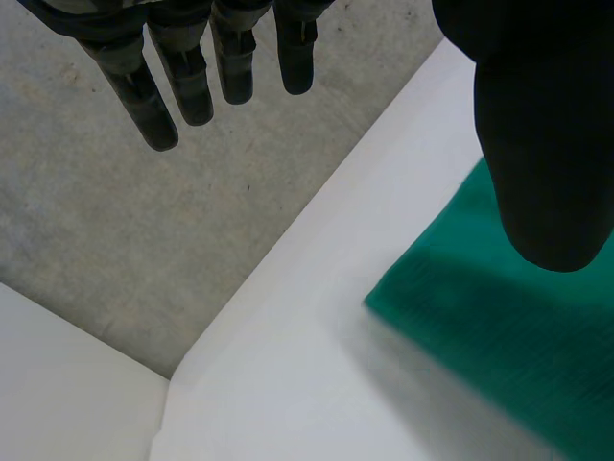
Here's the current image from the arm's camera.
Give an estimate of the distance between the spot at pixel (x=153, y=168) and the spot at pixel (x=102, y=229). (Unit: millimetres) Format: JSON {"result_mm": 129}
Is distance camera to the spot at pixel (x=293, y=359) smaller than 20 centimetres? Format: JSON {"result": false}
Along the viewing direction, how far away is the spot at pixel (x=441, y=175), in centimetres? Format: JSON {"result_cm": 36.7}
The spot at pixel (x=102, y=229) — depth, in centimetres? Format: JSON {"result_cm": 60.8}
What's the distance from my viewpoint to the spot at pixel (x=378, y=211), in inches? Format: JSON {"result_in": 16.7}
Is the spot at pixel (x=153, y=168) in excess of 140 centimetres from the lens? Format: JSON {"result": false}
